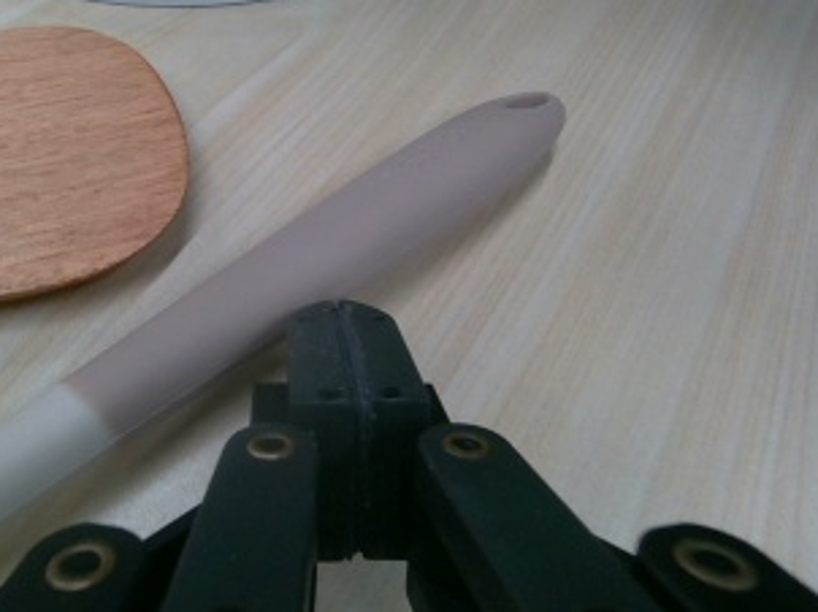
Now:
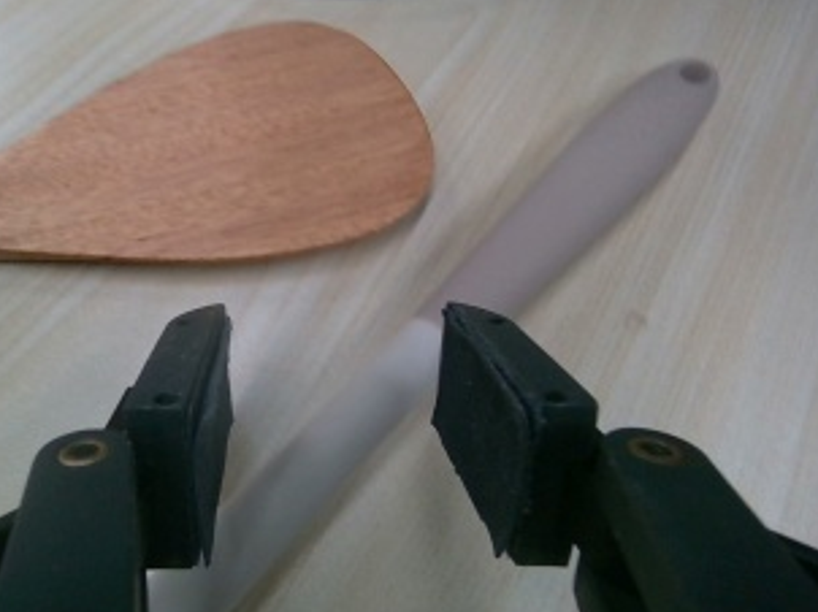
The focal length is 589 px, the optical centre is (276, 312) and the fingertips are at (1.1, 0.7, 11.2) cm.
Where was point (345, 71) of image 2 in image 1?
[106, 85]
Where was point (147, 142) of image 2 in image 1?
out of view
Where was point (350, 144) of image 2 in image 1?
[87, 170]
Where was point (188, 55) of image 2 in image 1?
out of view
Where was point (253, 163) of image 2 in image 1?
out of view
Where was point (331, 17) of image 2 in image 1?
[128, 27]
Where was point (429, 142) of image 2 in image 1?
[188, 171]
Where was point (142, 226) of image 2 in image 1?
out of view
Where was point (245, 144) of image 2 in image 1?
out of view
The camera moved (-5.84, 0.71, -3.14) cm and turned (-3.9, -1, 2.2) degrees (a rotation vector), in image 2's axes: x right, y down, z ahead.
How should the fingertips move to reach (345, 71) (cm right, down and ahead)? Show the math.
Match in image 1: (106, 85)
Lens distortion: small
With the camera's turn undone = (106, 85) rotated by (3.9, 1, -2.2) degrees = (103, 46)
Parallax in x = 103 - 345 = -242 px
Pixels from centre = 103 - 276 = -173 px
Depth = (focal length × move right - pixels from centre × move ahead) / parallax = (589 × (-5.84) - (-173) × (-3.14)) / (-242) = (-3439.76 - 543.22) / (-242) = -3982.98 / (-242) = 16.5 cm
Right of the camera = (x - centre x) × depth / focal length = (345 - 276) × 16.5 / 589 = 1.9 cm
Down from the camera = (y - centre y) × depth / focal length = (71 - 312) × 16.5 / 589 = -6.8 cm
From the fingertips = (right, down, depth) - fingertips = (1.9, -6.8, 16.5) - (1.1, 0.7, 11.2) = (0.8, -7.5, 5.3) cm
Would closing now pinch that exact spot? no
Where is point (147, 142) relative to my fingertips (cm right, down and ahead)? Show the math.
Match in image 1: out of view, so can't triangulate
Depth ≈ 15.1 cm
Right of the camera = (x - centre x) × depth / focal length = (147 - 276) × 15.1 / 589 = -3.3 cm
Down from the camera = (y - centre y) × depth / focal length = (142 - 312) × 15.1 / 589 = -4.4 cm
From the fingertips = (right, down, depth) - fingertips = (-3.3, -4.4, 15.1) - (1.1, 0.7, 11.2) = (-4.4, -5.1, 3.9) cm
Would closing now pinch that exact spot? no
